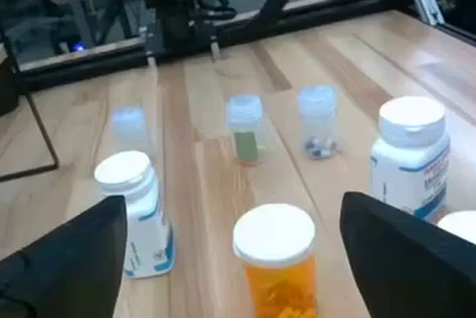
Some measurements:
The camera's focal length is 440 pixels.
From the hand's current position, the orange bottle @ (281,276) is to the right.
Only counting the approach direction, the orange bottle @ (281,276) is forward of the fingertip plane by 94 mm.
